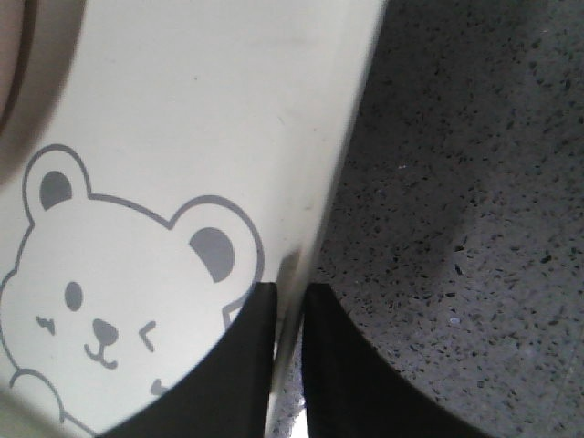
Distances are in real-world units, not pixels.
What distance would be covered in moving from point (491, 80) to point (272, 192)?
0.116 metres

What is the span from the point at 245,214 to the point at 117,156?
0.162 feet

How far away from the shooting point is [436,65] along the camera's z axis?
198 millimetres

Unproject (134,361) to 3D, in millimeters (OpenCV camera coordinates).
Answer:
(-50, 51, 146)

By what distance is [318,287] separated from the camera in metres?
0.112

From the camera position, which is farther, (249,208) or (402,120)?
(402,120)

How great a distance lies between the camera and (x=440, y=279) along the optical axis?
19.3 cm

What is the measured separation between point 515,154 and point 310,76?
10.3cm

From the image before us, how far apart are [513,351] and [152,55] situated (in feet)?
0.568

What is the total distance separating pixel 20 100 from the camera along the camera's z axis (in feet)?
0.548

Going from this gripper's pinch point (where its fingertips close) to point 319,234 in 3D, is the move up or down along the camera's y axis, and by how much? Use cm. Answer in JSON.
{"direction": "up", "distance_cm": 2.1}

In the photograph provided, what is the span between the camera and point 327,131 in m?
0.127

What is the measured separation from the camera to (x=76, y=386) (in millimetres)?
155

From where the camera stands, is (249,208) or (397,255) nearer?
(249,208)

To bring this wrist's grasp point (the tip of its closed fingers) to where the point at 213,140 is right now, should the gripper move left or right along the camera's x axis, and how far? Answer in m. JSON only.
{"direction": "left", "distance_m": 0.024}

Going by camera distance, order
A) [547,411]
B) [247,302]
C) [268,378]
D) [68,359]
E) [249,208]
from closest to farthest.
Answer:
1. [268,378]
2. [247,302]
3. [249,208]
4. [68,359]
5. [547,411]

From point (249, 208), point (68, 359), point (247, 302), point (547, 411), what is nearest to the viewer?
point (247, 302)

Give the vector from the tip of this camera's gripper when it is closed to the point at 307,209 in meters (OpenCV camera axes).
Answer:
(0.004, -0.028, 0.009)

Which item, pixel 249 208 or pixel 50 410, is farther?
pixel 50 410

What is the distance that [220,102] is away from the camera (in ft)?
0.443

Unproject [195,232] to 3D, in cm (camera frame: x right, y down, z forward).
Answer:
(-2.9, 0.9, 13.6)

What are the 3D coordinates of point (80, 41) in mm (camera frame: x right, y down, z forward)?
(-71, -55, 154)

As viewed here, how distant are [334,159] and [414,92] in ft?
0.305

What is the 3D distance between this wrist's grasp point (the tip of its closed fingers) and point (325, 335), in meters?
0.033

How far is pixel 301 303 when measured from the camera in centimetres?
10.5

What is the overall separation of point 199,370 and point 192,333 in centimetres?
6.5

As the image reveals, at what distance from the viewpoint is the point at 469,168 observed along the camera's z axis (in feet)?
0.626
